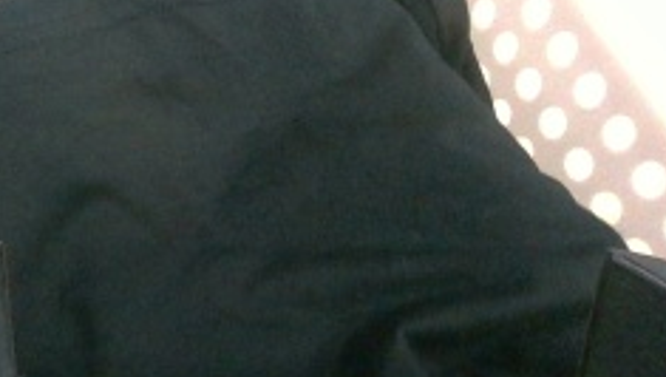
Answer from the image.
Pick the nearer of the folded black cloth at x=242, y=231 and the surface at x=318, y=7.
the folded black cloth at x=242, y=231
Tell me the distance between the camera and the white perforated basket at x=599, y=134.
0.185 meters
Distance between the surface at x=143, y=236 and the folded black cloth at x=242, y=231 please
0.027 meters
